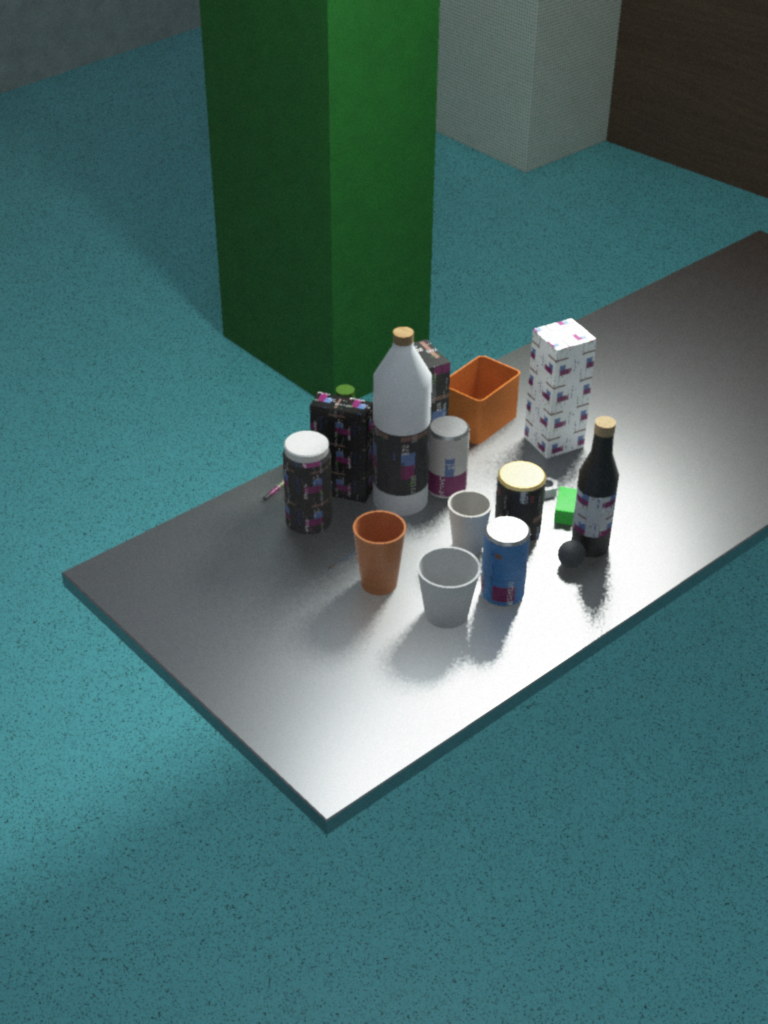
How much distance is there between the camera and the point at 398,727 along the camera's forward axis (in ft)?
6.246

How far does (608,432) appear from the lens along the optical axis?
80.99 inches

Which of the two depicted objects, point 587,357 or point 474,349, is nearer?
point 587,357

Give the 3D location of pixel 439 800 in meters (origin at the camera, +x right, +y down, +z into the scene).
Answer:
(0.107, 0.556, 2.752)

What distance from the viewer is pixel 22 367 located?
394.8cm

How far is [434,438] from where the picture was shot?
222.8 cm

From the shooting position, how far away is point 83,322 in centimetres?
413.9

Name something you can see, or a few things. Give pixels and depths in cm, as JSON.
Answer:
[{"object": "bottle", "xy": [597, 492], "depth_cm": 210.6}, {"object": "cup", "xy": [469, 519], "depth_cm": 212.6}]

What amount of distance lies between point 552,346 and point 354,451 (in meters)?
0.357

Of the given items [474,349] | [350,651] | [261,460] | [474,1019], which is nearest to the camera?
[350,651]

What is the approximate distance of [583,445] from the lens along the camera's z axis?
2.407 m

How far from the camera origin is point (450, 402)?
7.884ft

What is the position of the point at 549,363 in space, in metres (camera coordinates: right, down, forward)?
(0.265, -0.238, 2.285)

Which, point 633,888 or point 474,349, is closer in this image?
point 633,888

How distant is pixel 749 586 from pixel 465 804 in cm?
93.1

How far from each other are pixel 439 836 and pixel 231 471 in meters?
1.242

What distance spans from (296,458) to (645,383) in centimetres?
75.7

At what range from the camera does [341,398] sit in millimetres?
2215
